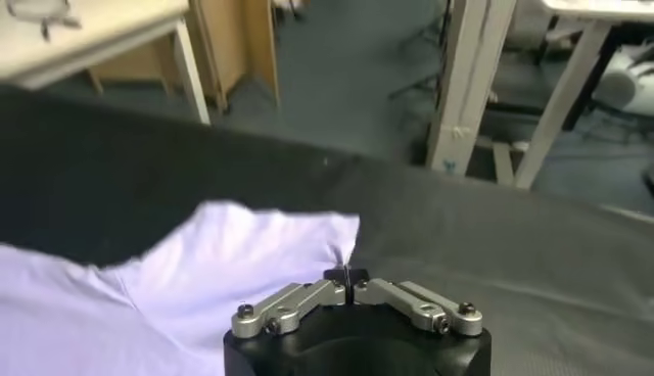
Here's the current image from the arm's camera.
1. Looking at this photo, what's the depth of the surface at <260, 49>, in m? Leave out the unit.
2.10
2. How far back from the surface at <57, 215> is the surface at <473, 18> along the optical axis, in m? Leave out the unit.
0.53
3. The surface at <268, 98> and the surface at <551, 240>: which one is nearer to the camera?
surface at <551, 240>
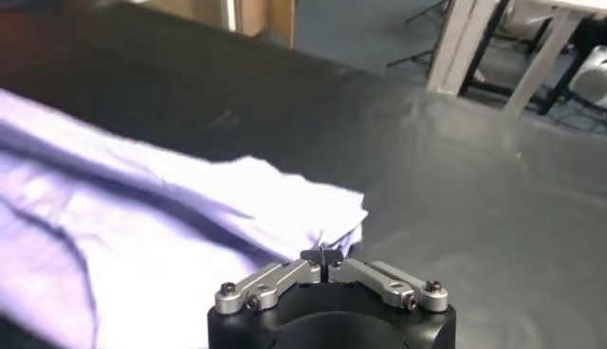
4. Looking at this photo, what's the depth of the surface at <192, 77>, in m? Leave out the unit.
0.48
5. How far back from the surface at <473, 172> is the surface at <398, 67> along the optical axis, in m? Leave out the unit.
1.96
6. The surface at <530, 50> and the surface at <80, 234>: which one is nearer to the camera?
surface at <80, 234>
